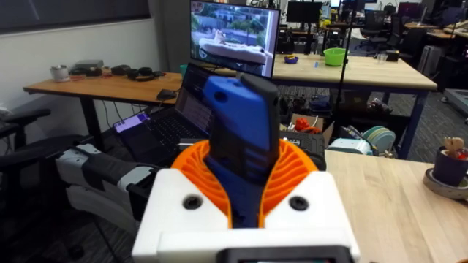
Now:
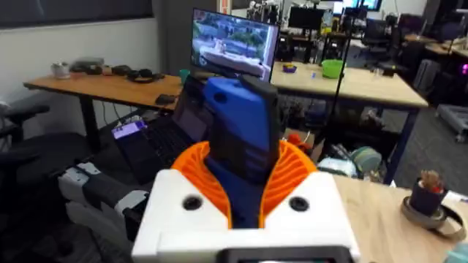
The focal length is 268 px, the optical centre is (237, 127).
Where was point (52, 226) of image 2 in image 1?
[60, 231]
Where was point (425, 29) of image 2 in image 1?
[425, 16]
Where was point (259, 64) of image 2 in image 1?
[261, 51]
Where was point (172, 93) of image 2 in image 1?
[173, 88]
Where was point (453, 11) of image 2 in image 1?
out of view
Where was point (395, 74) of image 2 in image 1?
[399, 59]
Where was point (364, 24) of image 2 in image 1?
[363, 15]
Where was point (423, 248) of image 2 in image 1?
[453, 218]
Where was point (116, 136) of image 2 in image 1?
[119, 130]
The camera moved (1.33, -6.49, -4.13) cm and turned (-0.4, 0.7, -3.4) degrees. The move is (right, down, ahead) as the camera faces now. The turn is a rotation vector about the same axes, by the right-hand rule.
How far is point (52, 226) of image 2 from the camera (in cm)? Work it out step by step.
In image 1: (60, 231)
Lens distortion: small
Corrected for the turn = (60, 231) rotated by (0.4, -0.7, 3.4) degrees = (50, 219)
Shift in y = 219 - 226 = -7 px, too small to triangulate
Depth by eye ≈ 174.8 cm
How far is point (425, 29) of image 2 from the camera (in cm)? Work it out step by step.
In image 1: (425, 16)
Lens distortion: small
Corrected for the turn = (425, 16) rotated by (0.4, -0.7, 3.4) degrees = (427, 26)
Shift in y = 26 - 29 = -3 px, too small to triangulate
Depth by eye ≈ 582.8 cm
